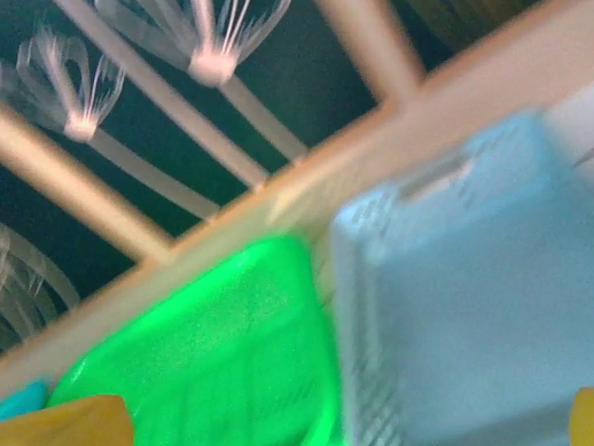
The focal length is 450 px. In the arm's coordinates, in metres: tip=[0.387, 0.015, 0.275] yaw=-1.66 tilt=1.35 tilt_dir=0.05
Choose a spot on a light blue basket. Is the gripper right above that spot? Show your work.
Light blue basket: pixel (495, 295)
Going straight down, the gripper lands: below the picture
Offset right in the picture ≈ 0.005 m
Offset up in the picture ≈ 0.220 m
Picture right, in the arm's axes = (cos(yaw), sin(yaw)) = (cos(-1.66), sin(-1.66)) = (-0.089, -0.996)
Picture up, in the arm's axes = (-sin(yaw), cos(yaw)) = (0.996, -0.089)
Move = offset right × picture right + offset up × picture up = 0.005 × (-0.089, -0.996) + 0.220 × (0.996, -0.089) = (0.219, -0.025) m
New position = tip + move = (0.387, 0.015) + (0.219, -0.025) = (0.606, -0.010) m
Distance to move = √(0.219² + (-0.025)²) = 0.220 m
Lined up (within 0.02 m)? 0.220 ≥ 0.02, so no
